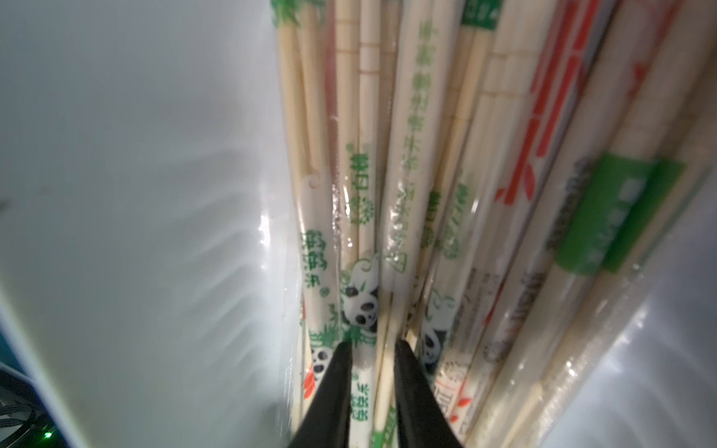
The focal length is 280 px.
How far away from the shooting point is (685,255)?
7.0 cm

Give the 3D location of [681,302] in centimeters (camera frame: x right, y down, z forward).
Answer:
(8.9, 2.0, 7.4)

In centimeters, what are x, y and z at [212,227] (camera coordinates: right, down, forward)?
(-4.5, 0.1, 8.8)

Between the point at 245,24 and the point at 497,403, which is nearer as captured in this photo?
the point at 245,24

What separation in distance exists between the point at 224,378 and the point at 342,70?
0.382 feet

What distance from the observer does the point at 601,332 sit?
0.079 metres

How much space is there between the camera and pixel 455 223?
7.7 cm

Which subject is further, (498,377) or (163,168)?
(498,377)

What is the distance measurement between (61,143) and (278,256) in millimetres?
71

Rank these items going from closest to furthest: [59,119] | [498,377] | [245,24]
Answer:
1. [59,119]
2. [245,24]
3. [498,377]

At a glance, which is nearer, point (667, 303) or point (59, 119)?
point (59, 119)

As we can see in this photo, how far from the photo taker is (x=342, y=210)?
0.080 meters

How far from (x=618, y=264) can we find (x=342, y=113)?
3.16 inches

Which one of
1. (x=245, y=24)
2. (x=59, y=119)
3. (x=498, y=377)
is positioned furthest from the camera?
(x=498, y=377)

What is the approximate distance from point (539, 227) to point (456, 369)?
0.052m

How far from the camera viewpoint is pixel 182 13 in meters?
0.061

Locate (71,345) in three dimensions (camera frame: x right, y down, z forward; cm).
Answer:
(-6.3, 2.5, 6.4)

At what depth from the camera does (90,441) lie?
0.074 metres

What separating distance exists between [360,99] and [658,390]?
11.7cm

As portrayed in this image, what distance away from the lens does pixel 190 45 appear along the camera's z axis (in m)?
0.064

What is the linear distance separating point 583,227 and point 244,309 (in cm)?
11.7

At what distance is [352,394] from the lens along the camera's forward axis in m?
0.099

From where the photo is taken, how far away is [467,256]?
0.080 meters
